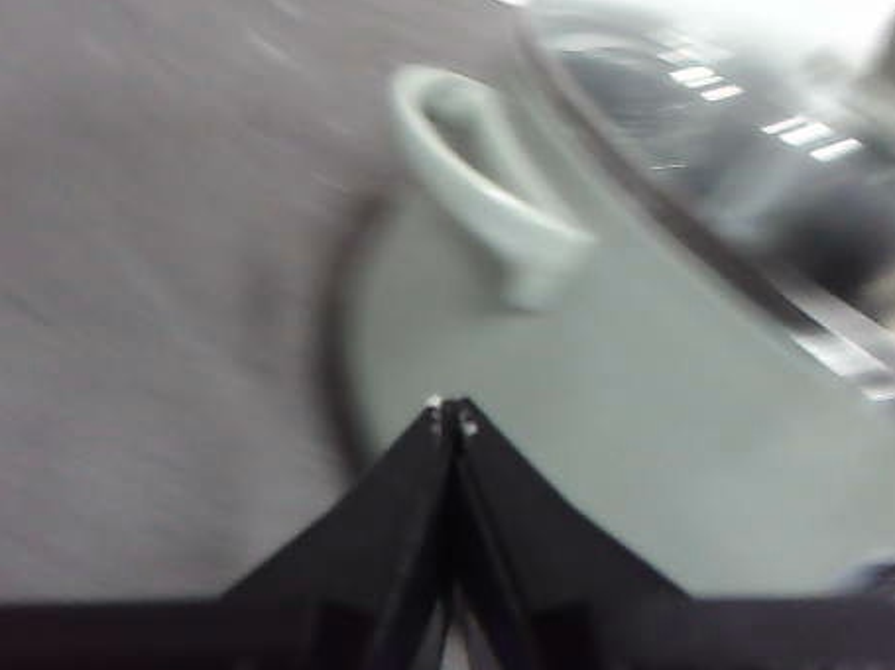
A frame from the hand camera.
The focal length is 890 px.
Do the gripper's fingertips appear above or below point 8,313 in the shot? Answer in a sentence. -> In the shot, the gripper's fingertips are below point 8,313.
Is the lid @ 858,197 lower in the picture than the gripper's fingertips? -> No.
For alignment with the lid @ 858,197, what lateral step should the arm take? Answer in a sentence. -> It comes to 5.0 inches to the right.
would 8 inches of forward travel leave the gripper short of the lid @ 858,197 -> no
